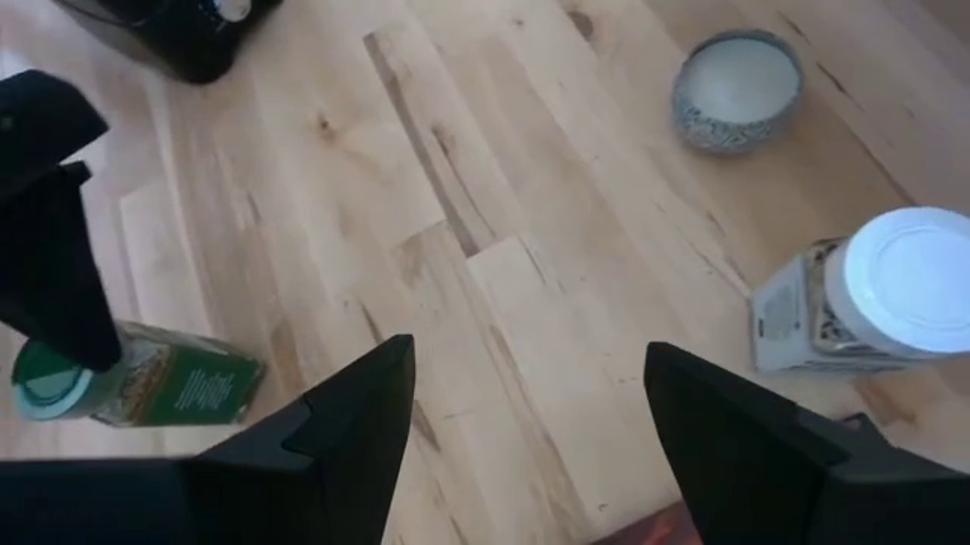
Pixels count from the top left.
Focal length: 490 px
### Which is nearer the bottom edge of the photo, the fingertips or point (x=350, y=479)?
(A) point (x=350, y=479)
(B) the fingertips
(A)

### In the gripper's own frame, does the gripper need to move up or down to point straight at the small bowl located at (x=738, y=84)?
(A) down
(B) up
(B)

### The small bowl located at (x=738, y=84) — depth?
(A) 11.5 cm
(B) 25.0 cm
(B)

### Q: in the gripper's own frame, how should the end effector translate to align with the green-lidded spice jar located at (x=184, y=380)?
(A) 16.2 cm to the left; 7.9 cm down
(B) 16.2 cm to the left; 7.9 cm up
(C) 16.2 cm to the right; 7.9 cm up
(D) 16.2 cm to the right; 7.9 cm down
(A)

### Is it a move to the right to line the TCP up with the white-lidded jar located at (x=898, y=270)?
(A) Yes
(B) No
(A)

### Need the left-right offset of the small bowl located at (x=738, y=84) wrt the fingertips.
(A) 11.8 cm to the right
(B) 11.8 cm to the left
(A)

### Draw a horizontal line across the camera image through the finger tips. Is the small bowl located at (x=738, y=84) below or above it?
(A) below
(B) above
(B)

